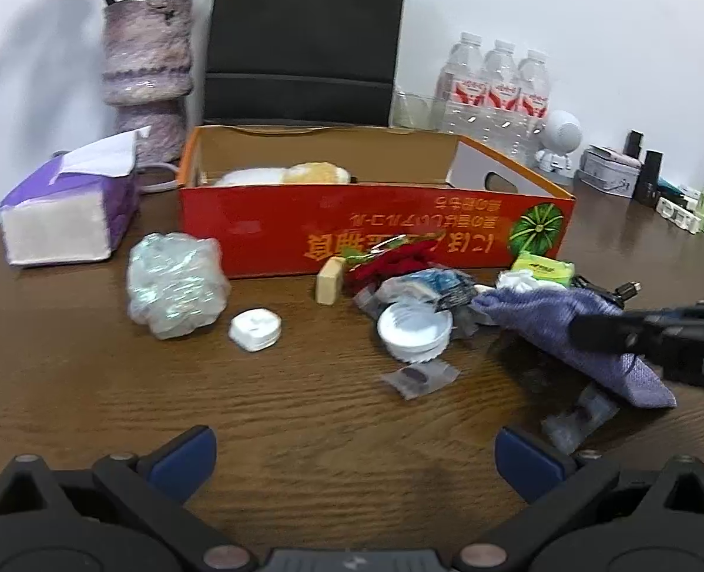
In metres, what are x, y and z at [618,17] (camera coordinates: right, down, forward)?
(0.518, -0.544, 0.628)

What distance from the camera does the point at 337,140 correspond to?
1.635ft

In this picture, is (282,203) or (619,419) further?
(282,203)

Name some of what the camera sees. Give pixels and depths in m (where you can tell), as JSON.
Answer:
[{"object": "purple tissue pack", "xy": [66, 208], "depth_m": 0.285}, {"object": "tan block", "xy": [330, 280], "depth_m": 0.284}, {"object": "orange box", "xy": [377, 226], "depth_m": 0.316}, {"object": "small clear sachet", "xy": [421, 379]}, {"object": "small white case", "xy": [255, 329], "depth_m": 0.248}, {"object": "crinkled clear plastic bag", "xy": [177, 285]}]

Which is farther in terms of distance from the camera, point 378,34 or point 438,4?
point 438,4

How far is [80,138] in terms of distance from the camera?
0.604m

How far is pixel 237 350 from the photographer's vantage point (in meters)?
0.245

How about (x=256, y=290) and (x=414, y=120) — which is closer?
(x=256, y=290)

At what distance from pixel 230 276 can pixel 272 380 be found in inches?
4.24

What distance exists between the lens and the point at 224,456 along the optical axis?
18.0 centimetres

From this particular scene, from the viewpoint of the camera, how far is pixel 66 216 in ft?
0.944

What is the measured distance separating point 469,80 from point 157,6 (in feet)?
1.534

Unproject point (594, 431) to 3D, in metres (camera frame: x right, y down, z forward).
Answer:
(0.135, 0.078, 0.208)

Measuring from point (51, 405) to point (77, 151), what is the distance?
237 mm

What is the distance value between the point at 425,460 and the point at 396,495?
0.025m

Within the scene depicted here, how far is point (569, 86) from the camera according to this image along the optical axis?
70.1 cm

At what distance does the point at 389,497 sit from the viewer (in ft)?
0.560

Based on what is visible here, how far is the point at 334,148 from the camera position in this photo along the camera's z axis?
1.652 ft
